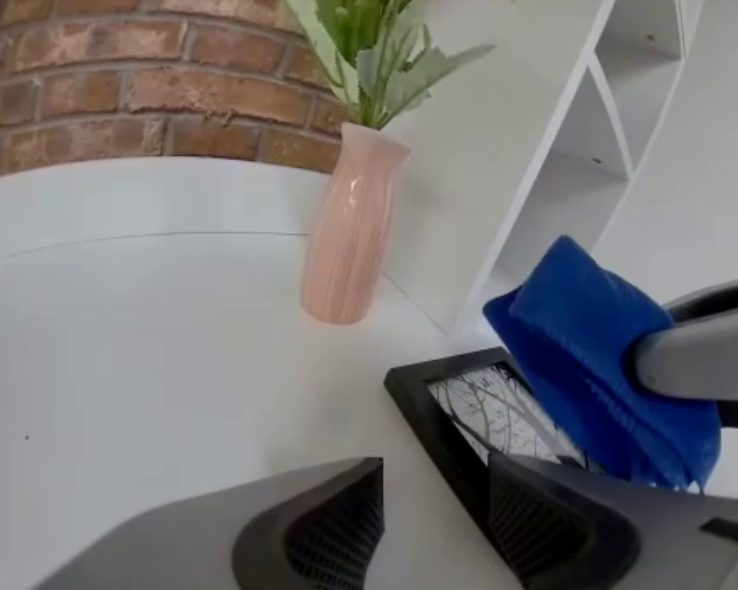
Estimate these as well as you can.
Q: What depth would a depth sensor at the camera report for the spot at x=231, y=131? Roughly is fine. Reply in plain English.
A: Around 308 mm.
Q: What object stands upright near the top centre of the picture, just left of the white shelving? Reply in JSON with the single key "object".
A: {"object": "pink vase"}
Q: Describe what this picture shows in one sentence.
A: A gripper holds a blue cloth over a black-framed picture lying on a white surface, with a pink vase of green leaves, white shelving and a brick wall behind.
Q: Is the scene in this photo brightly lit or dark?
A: Brightly lit
